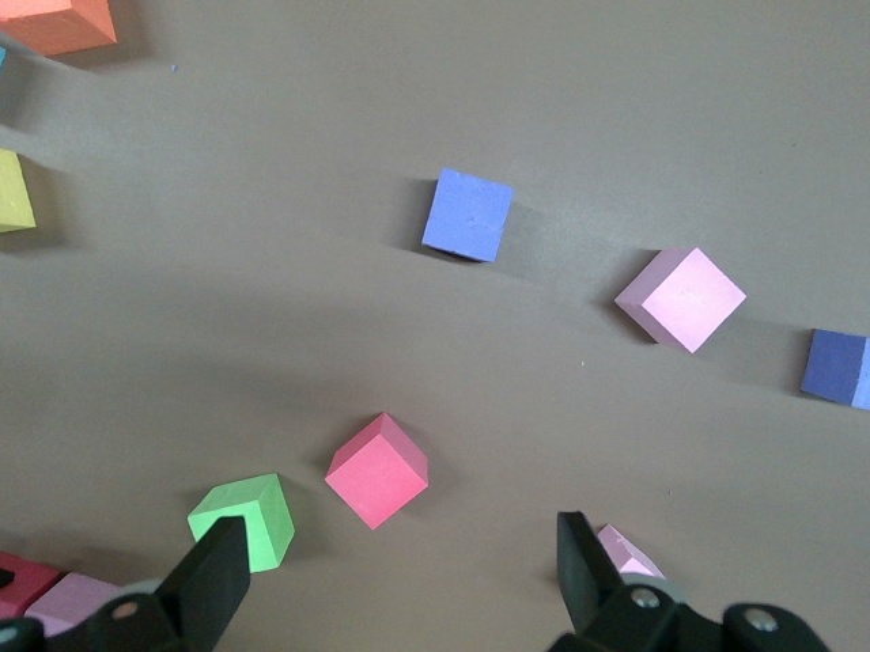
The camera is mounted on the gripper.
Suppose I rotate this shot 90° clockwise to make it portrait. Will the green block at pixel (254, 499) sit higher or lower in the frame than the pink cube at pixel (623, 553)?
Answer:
Higher
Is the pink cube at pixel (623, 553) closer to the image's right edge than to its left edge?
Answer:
Yes
